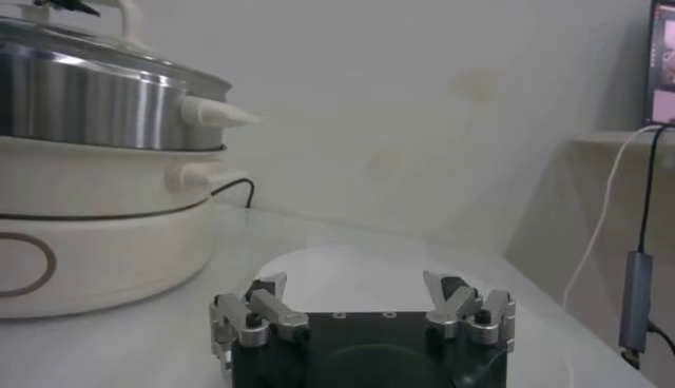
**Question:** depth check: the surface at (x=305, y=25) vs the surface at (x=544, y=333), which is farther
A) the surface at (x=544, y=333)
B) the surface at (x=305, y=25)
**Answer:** B

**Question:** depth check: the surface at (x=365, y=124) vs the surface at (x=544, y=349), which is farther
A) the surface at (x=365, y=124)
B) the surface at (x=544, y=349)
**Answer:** A

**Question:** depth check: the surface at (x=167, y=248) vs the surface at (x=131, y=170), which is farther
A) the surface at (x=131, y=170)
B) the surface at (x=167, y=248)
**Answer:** B

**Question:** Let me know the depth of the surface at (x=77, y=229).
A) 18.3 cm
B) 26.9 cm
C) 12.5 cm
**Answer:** B

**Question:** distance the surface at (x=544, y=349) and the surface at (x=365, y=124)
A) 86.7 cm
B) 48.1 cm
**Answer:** B

